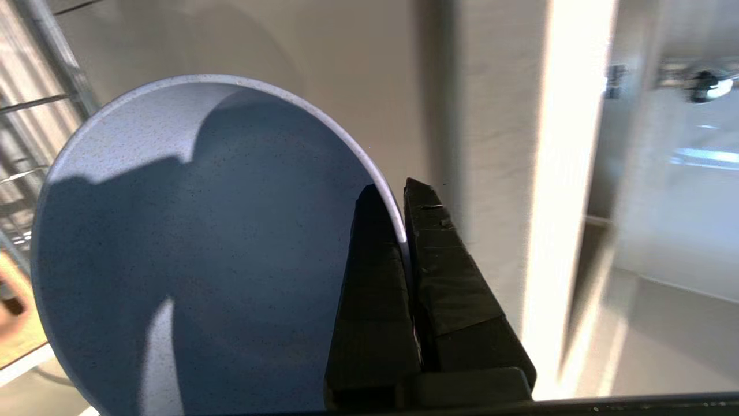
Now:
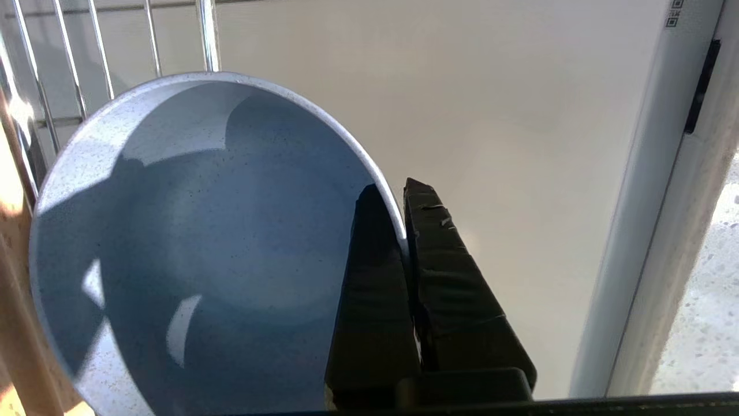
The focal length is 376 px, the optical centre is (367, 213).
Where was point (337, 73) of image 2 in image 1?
[210, 40]
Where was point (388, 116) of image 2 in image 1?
[249, 73]
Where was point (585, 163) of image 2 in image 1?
[377, 100]
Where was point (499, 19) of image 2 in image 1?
out of view
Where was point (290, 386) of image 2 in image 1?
moved
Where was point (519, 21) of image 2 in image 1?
out of view
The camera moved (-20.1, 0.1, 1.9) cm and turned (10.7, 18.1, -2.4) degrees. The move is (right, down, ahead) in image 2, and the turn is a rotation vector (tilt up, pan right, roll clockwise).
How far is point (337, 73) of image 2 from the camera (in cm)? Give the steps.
Match in image 1: (210, 40)
Lens distortion: small
Corrected for the turn = (210, 40) rotated by (-10.7, -18.1, 2.4) degrees = (71, 85)
Shift in x = 71 - 337 = -266 px
Pixels from centre = 71 - 367 = -296 px
Depth = (focal length × move right - pixels from centre × move ahead) / shift = (376 × (-20.1) - (-296) × 1.9) / (-266) = (-7557.6 - (-562.4)) / (-266) = -6995.2 / (-266) = 26.3 cm
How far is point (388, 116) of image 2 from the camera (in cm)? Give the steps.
Match in image 1: (249, 73)
Lens distortion: small
Corrected for the turn = (249, 73) rotated by (-10.7, -18.1, 2.4) degrees = (116, 125)
Shift in x = 116 - 388 = -272 px
Pixels from centre = 116 - 367 = -251 px
Depth = (focal length × move right - pixels from centre × move ahead) / shift = (376 × (-20.1) - (-251) × 1.9) / (-272) = (-7557.6 - (-476.9)) / (-272) = -7080.7 / (-272) = 26.0 cm
